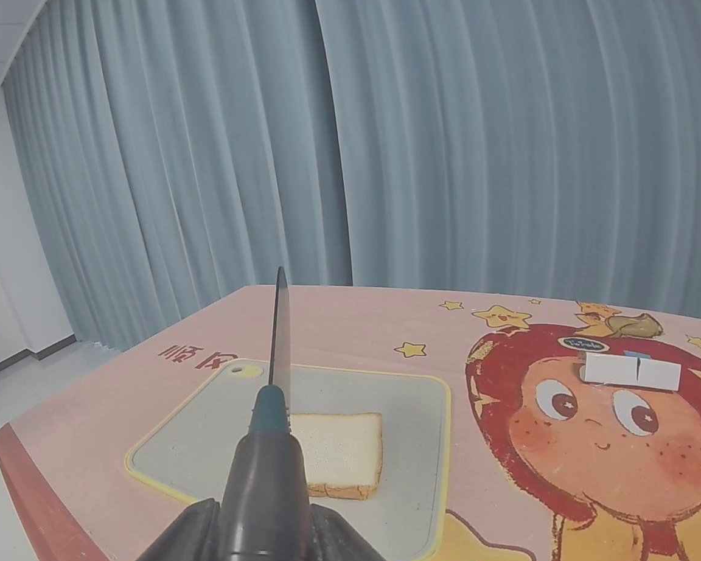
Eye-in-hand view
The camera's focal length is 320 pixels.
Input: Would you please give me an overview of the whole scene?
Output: A gripper holds a knife upright in front of a table covered with a pink cartoon-print cloth. On the table are a cutting board with a slice of bread on it and, to the right, a pair of small white box-like objects. Long blue-grey curtains hang in the background.
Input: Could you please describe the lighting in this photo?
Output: Soft, even and slightly muted.
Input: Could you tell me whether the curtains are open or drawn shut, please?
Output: They are drawn shut.
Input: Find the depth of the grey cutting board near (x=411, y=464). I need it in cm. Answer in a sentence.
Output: The grey cutting board near (x=411, y=464) sits about 20.3 cm away.
